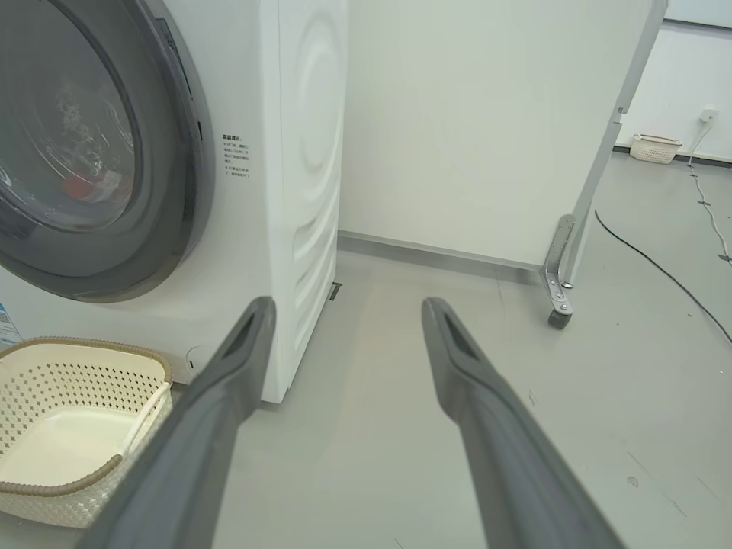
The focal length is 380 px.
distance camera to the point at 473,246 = 106 cm
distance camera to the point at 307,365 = 75 cm
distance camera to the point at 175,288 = 51 cm
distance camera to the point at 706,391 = 81 cm
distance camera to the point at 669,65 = 245 cm
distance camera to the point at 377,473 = 57 cm
